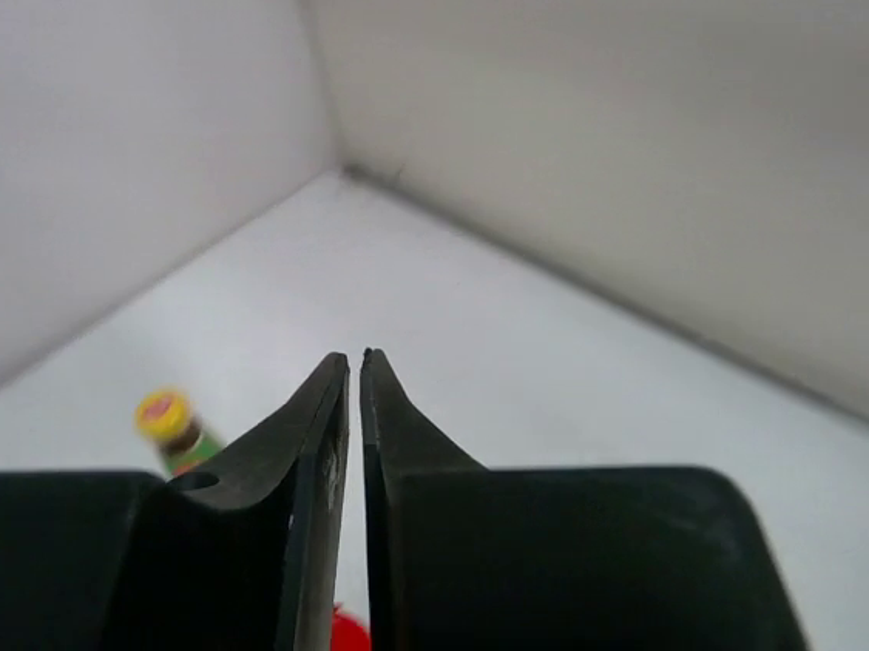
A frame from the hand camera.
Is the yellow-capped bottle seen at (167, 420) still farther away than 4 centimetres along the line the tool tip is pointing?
Yes.
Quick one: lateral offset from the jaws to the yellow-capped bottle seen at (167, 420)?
Left: 12.2 centimetres.
